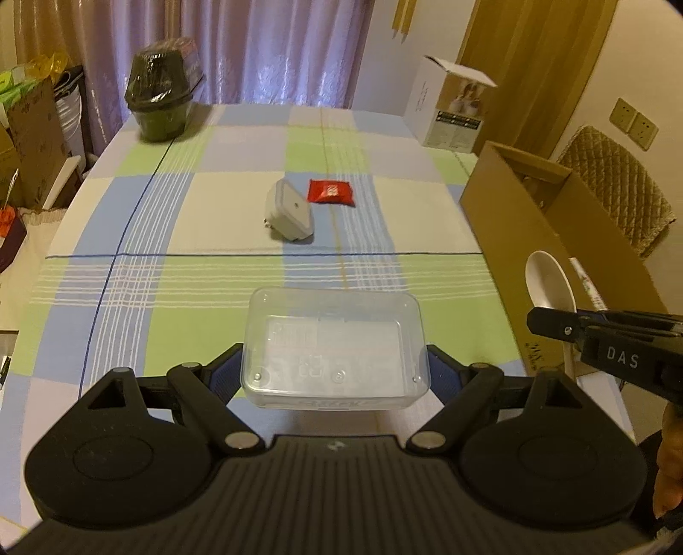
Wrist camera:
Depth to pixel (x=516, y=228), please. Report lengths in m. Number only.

0.361

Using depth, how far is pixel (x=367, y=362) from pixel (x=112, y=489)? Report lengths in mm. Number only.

109

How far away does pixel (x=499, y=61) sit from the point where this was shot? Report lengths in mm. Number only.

616

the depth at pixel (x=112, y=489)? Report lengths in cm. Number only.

3.7

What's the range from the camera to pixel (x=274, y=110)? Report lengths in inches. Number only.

24.8

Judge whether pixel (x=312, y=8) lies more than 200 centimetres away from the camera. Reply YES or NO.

NO.

